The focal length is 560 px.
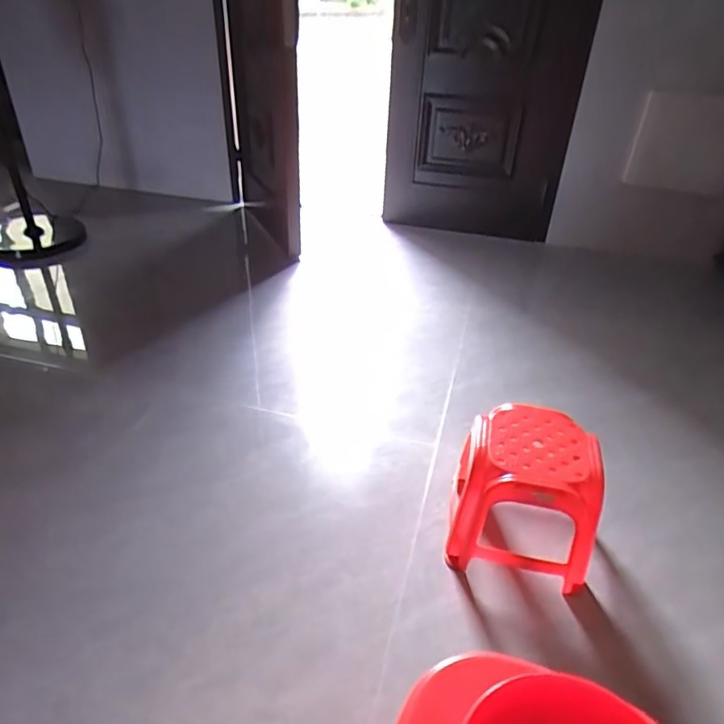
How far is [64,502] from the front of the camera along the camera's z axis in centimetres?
135.2

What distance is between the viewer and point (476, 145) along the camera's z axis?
8.939 feet

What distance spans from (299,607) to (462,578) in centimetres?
35.0

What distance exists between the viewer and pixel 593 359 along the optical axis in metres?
1.983

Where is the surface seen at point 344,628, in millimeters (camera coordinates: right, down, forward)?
(-33, 512, 1068)

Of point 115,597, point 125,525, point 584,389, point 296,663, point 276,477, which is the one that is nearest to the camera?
point 296,663

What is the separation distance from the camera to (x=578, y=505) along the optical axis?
41.84 inches

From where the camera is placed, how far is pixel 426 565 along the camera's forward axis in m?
1.187

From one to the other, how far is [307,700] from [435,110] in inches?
98.95

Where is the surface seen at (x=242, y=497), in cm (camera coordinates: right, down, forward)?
(-28.5, 32.4, 132.3)

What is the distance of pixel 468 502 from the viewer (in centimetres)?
110.9

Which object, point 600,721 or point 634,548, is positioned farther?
point 634,548

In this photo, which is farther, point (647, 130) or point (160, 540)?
point (647, 130)

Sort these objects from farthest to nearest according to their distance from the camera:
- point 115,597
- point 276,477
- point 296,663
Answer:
point 276,477, point 115,597, point 296,663

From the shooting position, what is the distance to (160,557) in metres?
1.183

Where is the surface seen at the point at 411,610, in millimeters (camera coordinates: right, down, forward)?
(98, 492, 1100)

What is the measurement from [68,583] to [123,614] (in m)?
0.155

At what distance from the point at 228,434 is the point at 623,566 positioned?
102.0 centimetres

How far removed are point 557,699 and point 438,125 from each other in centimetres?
265.9

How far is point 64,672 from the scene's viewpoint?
100.8cm

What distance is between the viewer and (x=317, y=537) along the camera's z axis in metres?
1.250

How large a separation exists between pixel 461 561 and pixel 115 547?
0.755m

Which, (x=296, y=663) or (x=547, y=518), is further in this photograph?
(x=547, y=518)
